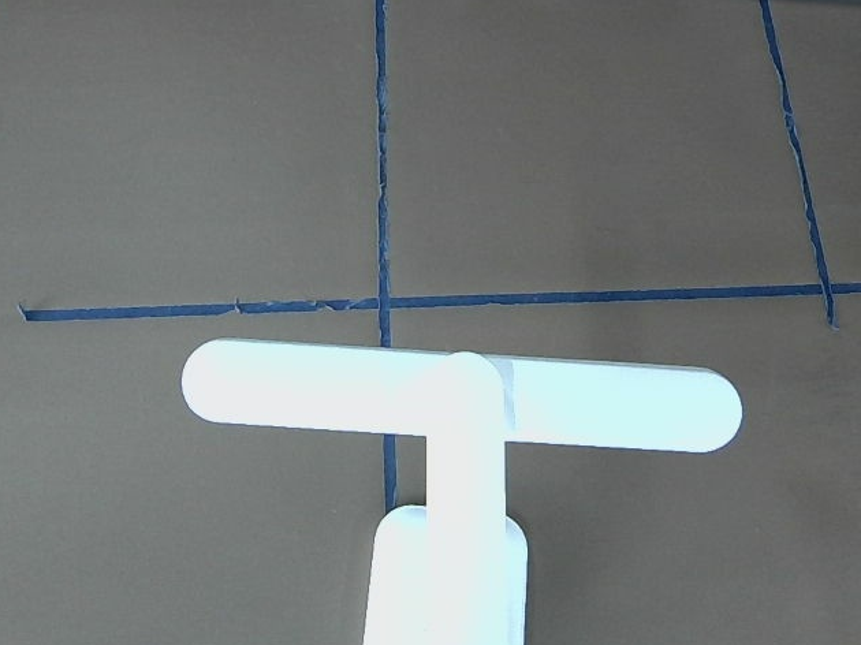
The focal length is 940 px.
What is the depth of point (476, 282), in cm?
84.7
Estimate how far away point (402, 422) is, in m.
0.464
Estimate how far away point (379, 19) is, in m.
0.959
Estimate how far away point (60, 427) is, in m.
0.781
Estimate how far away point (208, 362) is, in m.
0.462
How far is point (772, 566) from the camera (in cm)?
75.8
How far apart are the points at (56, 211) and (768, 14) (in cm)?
72.6
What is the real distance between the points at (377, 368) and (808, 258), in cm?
54.9
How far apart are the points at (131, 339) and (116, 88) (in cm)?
25.4
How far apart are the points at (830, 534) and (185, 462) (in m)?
0.530
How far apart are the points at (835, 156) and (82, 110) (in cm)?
72.6
